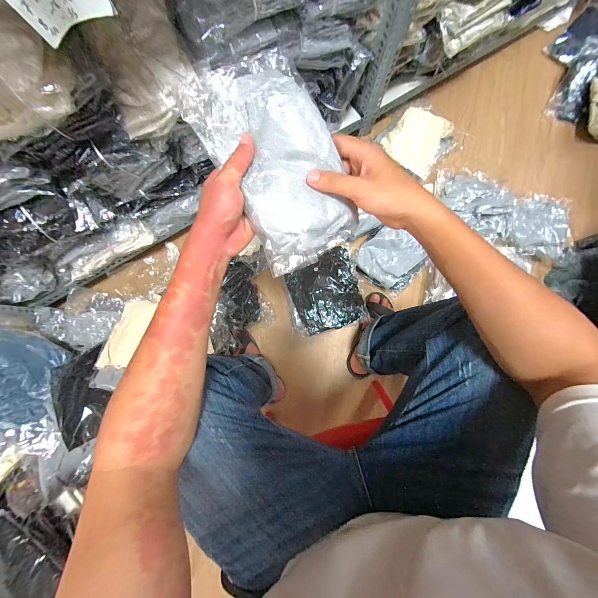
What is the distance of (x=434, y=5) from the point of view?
2.077ft

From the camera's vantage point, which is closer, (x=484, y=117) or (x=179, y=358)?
(x=179, y=358)

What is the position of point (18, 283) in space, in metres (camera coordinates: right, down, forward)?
(-0.746, -0.041, 0.702)

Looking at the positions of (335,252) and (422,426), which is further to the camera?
(335,252)

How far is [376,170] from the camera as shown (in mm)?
285

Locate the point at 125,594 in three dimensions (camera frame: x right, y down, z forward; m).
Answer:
(-0.117, 0.199, 0.178)

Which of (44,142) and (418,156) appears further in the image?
(418,156)

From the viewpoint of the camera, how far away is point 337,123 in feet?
2.718

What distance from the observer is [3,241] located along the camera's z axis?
0.579 m

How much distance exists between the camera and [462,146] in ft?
2.993

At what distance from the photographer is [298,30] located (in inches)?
22.25

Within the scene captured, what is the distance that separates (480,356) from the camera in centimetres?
34.6

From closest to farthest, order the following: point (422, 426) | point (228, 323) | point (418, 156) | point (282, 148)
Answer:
point (282, 148)
point (422, 426)
point (228, 323)
point (418, 156)

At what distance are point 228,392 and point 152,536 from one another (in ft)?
0.581

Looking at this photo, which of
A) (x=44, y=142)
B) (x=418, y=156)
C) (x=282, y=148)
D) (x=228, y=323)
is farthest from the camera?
(x=418, y=156)

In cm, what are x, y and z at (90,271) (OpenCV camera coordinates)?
(-61.0, -8.0, 77.2)

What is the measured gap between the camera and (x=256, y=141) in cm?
30.3

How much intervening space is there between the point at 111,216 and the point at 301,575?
833 mm

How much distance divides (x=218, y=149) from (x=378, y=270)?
24.48 inches

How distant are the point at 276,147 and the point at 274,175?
30 mm

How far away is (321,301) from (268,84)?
0.540 m

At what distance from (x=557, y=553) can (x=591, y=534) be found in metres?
0.029

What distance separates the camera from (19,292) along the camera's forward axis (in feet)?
2.324
